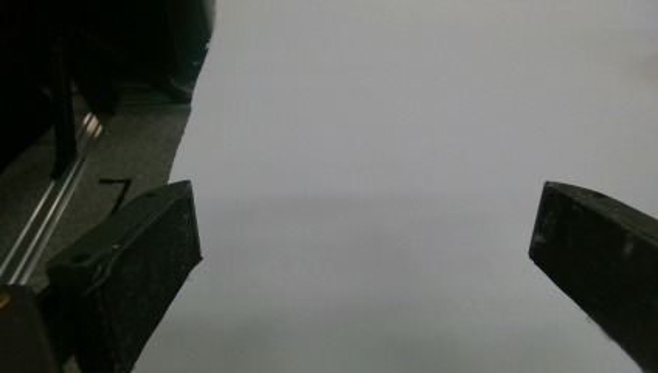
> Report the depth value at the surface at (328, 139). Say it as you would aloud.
Twenty centimetres.
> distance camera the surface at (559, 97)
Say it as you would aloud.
Twenty-four centimetres.
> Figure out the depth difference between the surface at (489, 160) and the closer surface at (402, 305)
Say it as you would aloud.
Six centimetres.
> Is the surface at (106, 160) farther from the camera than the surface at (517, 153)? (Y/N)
Y.
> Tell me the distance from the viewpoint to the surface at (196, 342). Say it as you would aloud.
Twelve centimetres.
